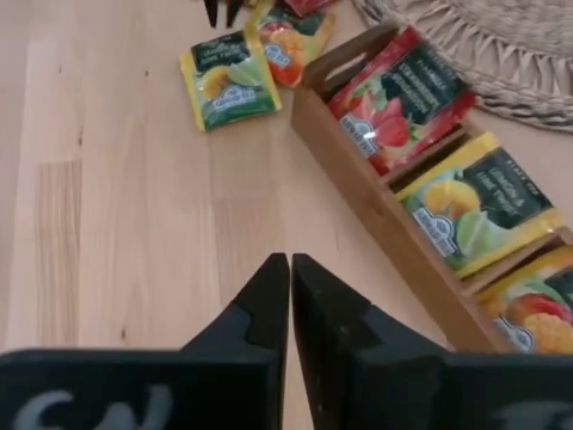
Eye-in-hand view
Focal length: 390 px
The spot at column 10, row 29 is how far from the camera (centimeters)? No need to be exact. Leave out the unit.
30
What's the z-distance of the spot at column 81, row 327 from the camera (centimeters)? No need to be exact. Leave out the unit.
24
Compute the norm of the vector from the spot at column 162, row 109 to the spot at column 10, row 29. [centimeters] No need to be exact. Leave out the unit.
16
